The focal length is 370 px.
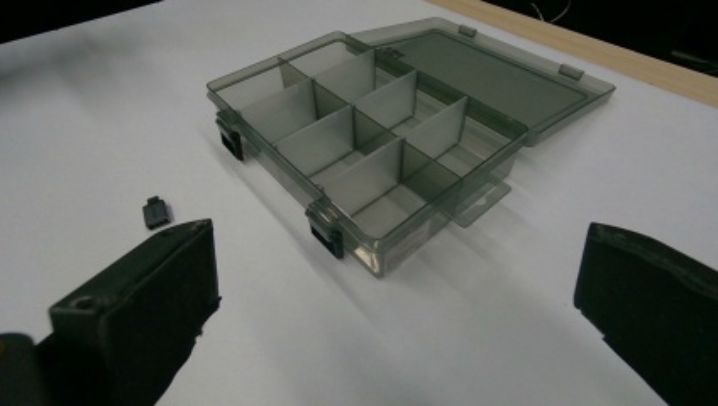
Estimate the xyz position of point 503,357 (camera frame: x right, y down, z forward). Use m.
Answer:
(0.071, 0.076, 0.179)

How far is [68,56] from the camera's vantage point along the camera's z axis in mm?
423

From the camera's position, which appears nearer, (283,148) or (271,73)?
(283,148)

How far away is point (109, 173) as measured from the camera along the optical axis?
28.4 cm

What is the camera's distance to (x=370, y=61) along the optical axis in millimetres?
307

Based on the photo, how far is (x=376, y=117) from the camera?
27.7 cm

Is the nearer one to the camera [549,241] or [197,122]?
[549,241]

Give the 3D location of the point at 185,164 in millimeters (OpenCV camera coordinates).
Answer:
(-134, -29, 285)

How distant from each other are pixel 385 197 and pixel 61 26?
55.0 cm

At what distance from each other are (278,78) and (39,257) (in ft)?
0.696

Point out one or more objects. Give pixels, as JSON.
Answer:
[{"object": "box", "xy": [373, 142]}]

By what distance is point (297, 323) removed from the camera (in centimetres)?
19.6

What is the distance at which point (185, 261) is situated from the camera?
7.4 centimetres

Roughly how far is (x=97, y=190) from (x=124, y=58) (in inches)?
8.61

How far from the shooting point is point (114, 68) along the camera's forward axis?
39.7 centimetres

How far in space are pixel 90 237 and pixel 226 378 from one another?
0.144 meters

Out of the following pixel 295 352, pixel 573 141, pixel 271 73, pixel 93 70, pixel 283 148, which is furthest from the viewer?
pixel 93 70

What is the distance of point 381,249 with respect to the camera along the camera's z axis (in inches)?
7.20
